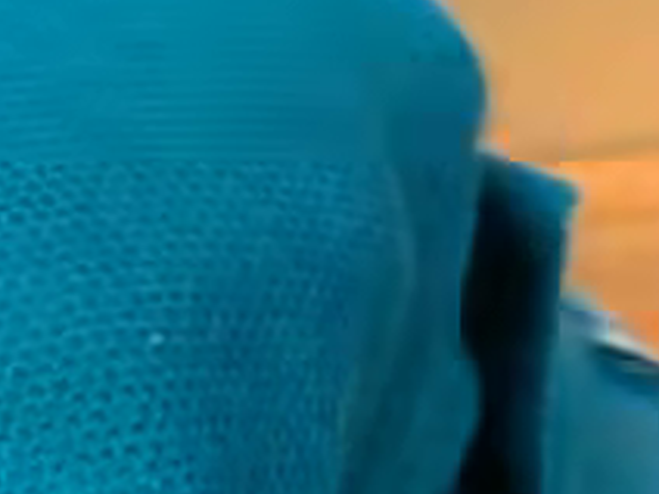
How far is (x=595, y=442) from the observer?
229 mm

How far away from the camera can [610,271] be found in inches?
12.67

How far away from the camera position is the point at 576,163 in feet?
1.172

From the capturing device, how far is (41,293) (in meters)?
0.070

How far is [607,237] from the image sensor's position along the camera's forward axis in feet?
1.092

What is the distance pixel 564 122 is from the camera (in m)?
0.344

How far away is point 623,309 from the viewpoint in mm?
312
